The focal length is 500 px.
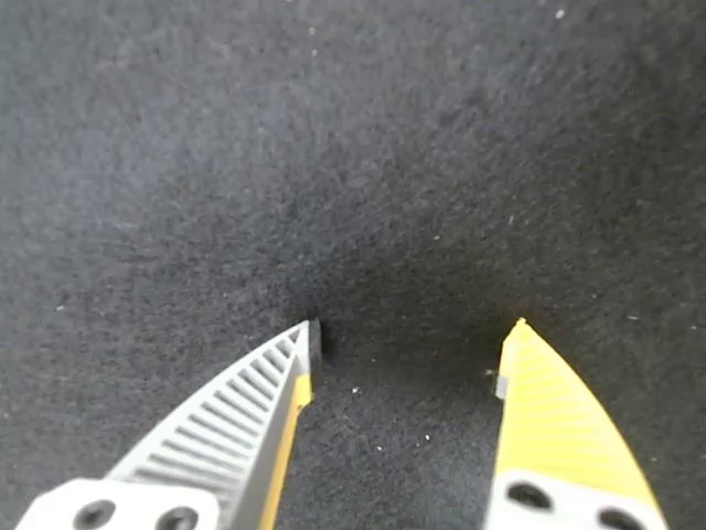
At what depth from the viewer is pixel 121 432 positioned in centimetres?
10.7

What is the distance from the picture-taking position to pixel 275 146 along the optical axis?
7.8cm

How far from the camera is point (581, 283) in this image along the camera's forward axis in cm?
8.8

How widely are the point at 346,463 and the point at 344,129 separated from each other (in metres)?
0.073

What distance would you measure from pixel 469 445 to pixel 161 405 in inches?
2.56

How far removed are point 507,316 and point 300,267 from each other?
0.039 meters

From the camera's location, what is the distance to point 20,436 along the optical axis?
4.26 inches

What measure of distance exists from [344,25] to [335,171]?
0.021 metres

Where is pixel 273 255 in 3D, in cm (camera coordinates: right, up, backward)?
(-1.4, 0.2, -8.6)

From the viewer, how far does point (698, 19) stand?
67 mm

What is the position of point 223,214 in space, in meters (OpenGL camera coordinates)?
(-0.021, 0.009, -0.083)

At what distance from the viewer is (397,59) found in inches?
2.79

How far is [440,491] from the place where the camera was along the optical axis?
0.368ft

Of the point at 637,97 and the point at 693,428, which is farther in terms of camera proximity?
the point at 693,428

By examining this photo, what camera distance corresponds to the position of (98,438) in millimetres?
108

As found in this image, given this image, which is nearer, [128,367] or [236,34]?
[236,34]

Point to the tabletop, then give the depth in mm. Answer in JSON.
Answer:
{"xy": [331, 133], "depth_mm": 76}
